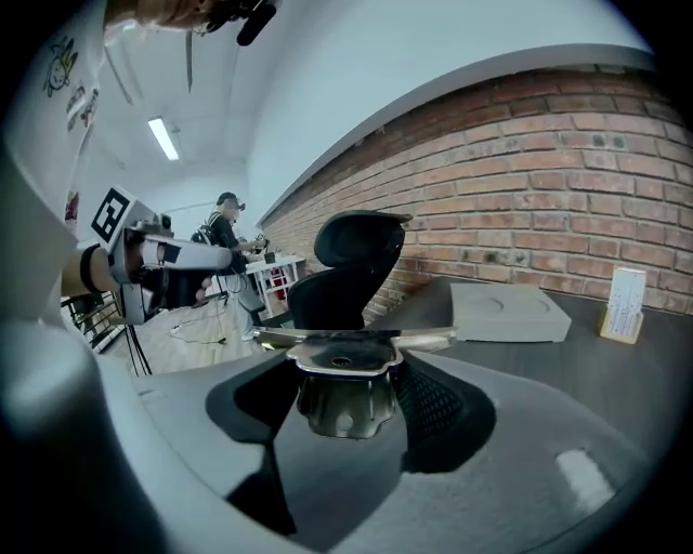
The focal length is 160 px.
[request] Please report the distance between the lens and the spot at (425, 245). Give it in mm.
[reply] 628 mm, roughly.
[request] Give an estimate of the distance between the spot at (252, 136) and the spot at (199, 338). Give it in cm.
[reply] The distance is about 324.0 cm.
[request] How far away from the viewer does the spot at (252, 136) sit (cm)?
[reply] Roughly 207.4 cm from the viewpoint.
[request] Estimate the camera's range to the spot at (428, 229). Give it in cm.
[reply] Its depth is about 59.9 cm.
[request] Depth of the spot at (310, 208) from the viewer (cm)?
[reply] I'd say 132.9 cm.
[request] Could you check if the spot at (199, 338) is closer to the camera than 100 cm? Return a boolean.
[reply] false
